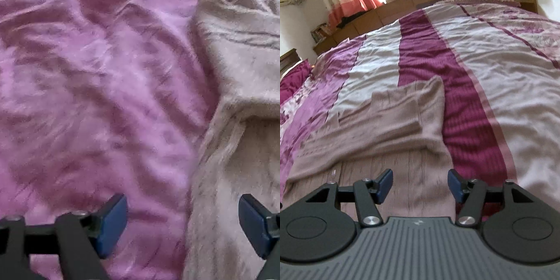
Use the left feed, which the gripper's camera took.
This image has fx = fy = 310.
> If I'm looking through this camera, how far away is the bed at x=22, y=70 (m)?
Around 0.269 meters.
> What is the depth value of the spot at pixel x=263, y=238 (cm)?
Around 9.3 centimeters.
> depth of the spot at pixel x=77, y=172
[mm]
Around 199 millimeters.
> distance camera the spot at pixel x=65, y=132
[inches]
Around 8.6 inches.
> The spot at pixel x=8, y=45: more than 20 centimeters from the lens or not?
Yes.
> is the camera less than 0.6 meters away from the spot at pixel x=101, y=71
Yes.
